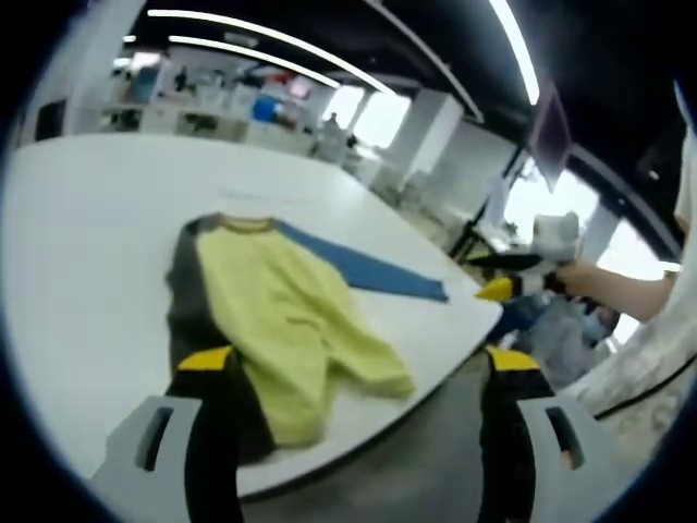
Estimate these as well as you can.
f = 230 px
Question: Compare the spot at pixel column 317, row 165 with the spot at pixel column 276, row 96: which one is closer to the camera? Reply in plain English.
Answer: the spot at pixel column 317, row 165

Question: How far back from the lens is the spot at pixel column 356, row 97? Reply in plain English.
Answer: Maybe 4.92 m.

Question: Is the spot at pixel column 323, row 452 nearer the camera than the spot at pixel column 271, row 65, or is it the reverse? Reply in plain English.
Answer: The spot at pixel column 323, row 452.

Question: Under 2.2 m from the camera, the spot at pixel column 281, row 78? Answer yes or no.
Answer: No

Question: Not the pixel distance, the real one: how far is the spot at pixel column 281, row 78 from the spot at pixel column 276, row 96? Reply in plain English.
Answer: About 0.51 m.

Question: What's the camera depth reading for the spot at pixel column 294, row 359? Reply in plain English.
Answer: 0.22 m or so.

